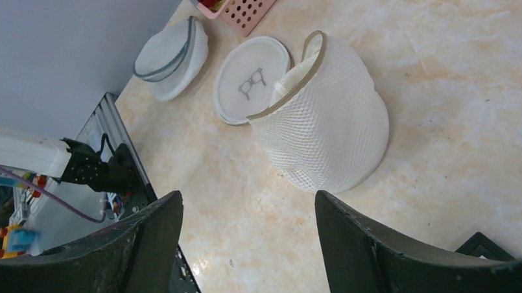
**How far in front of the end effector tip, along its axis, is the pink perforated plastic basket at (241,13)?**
0.413 metres or so.

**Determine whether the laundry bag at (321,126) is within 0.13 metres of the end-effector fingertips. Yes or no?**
no

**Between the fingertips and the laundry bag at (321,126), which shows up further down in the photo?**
The fingertips are further down in the photo.

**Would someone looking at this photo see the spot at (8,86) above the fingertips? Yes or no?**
Yes.

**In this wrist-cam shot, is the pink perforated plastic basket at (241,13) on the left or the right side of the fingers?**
From what I can see, left.

